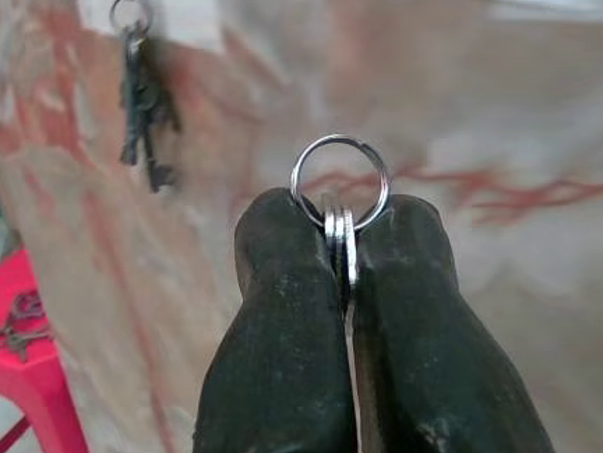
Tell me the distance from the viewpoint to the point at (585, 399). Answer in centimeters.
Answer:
22.2
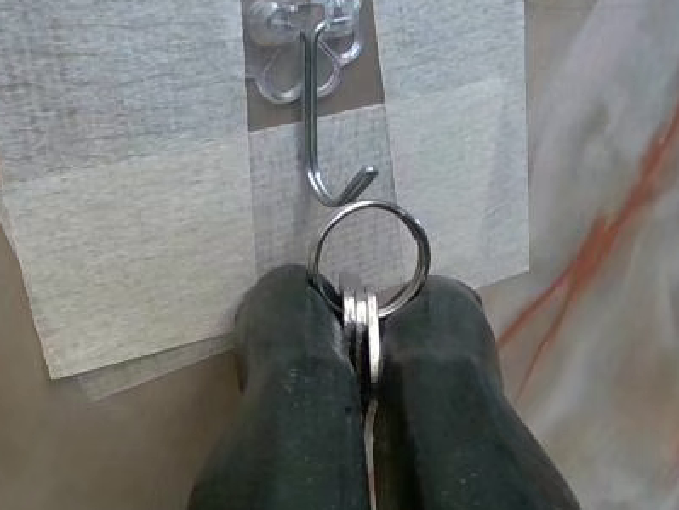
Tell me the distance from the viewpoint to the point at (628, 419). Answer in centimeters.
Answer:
21.2
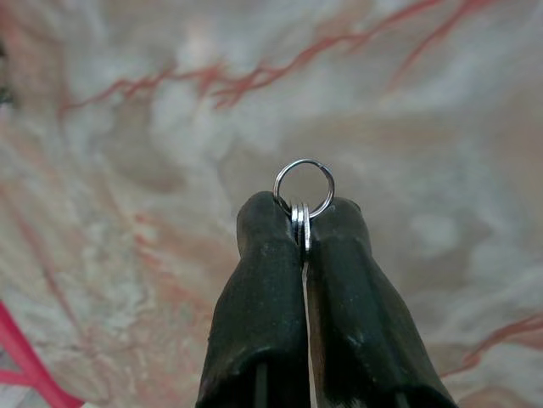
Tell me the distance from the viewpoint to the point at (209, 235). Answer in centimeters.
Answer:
25.1
